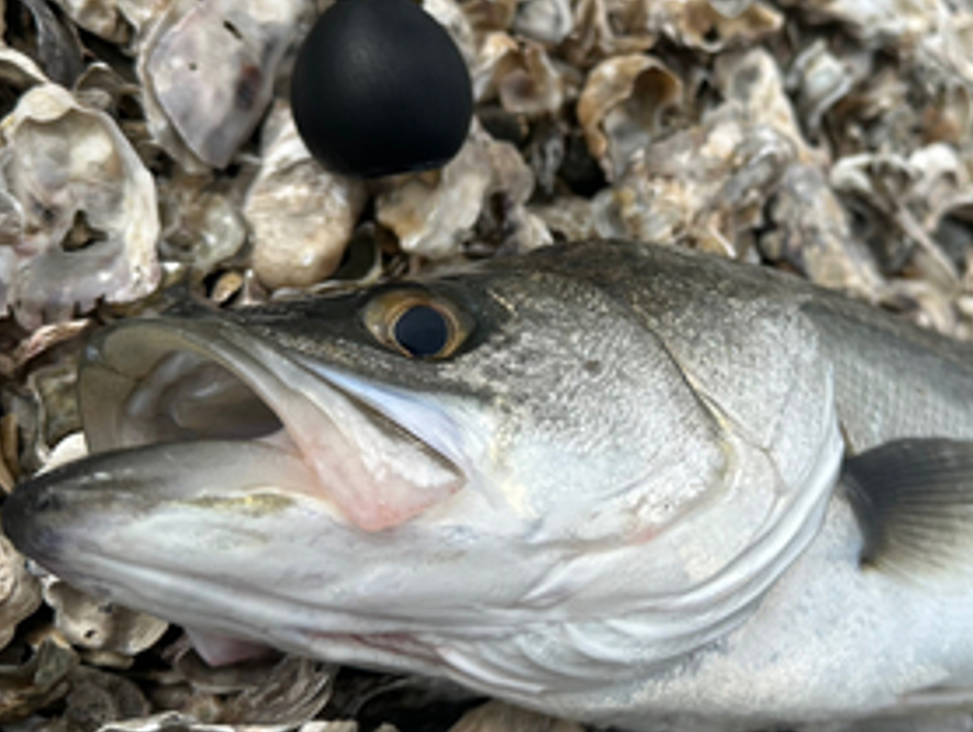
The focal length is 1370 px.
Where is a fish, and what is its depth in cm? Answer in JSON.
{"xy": [666, 506], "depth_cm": 30.0}
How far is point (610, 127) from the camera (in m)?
0.447
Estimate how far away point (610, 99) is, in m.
0.442
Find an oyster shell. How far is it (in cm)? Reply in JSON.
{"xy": [64, 215], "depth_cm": 33.5}
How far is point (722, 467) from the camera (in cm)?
31.4
